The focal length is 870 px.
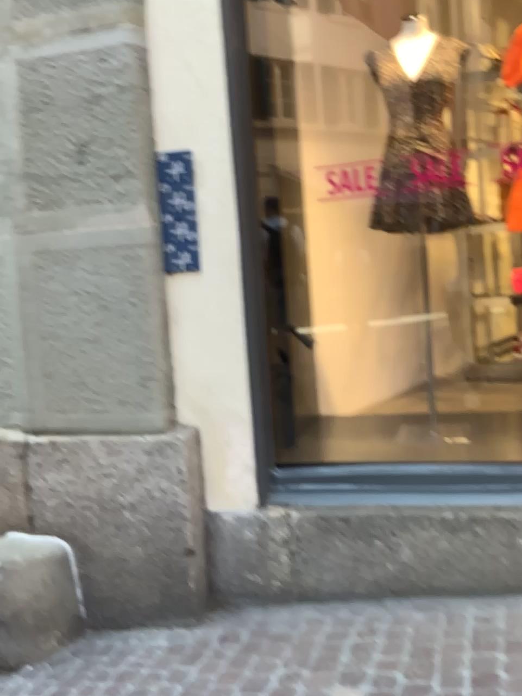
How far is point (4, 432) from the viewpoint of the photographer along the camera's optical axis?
3526mm

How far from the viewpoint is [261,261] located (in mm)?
3332

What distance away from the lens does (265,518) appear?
3334 millimetres

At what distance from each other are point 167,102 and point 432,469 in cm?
168

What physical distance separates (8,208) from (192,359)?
3.01 feet

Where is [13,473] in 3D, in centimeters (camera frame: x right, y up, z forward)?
(-98, -49, 349)

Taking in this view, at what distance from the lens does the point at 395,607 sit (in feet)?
10.4

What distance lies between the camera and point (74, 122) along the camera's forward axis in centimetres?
321

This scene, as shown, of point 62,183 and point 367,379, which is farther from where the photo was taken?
point 367,379

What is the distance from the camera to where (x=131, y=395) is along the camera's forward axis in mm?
3271

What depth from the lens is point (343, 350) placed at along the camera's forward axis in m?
4.58

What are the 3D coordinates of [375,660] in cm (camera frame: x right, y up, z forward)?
(36, -99, 279)

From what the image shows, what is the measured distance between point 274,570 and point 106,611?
2.17 ft

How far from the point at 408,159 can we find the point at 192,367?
1.20 meters

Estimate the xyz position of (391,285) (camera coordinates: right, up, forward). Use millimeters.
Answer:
(733, 349, 4869)

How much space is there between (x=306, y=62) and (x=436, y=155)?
3.41ft

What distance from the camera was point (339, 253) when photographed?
4464 millimetres

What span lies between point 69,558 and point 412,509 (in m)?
1.29

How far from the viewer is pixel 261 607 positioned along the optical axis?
3.31 metres
